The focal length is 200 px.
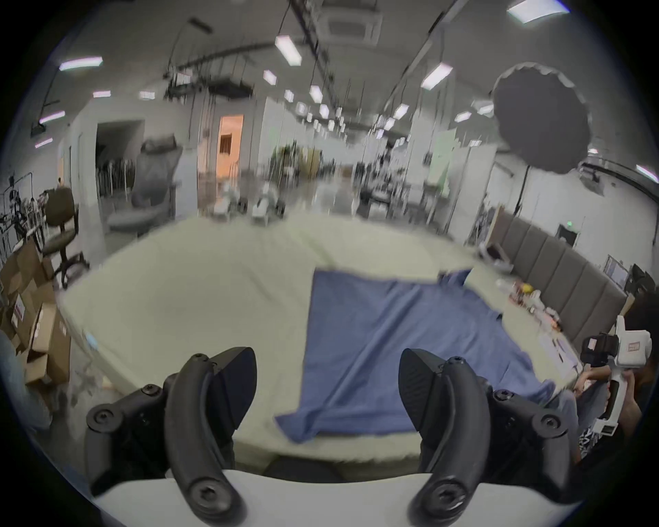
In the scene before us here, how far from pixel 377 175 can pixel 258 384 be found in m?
4.485

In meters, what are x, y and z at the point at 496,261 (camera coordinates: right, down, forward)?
(0.984, -0.014, 0.872)

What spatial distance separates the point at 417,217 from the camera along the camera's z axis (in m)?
4.348

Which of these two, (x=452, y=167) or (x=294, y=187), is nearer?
(x=452, y=167)

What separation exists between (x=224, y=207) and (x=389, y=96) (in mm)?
8309

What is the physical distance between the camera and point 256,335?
349mm

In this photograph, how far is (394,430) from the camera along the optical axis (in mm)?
218

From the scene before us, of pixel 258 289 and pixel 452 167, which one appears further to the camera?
pixel 452 167

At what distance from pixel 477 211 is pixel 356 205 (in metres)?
2.606

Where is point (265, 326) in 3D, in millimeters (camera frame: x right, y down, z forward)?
(-131, 127, 374)

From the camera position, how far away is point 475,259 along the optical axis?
3.203 feet

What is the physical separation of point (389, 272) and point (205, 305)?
573 millimetres

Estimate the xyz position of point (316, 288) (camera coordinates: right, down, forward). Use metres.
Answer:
(-0.035, 0.064, 0.510)

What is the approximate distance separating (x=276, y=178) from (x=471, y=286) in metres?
6.092

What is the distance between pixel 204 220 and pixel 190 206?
6.149ft

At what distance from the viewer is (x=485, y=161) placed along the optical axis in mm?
2112

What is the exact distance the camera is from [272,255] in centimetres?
63.5

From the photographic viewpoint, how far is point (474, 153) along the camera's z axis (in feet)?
8.026

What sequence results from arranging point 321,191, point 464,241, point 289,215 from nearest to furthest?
point 289,215 < point 464,241 < point 321,191

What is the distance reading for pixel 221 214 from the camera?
34.62 inches

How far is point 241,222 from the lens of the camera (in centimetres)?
87.1

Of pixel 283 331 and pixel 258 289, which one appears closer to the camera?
pixel 283 331

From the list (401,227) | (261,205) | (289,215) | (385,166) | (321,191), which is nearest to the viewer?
(261,205)
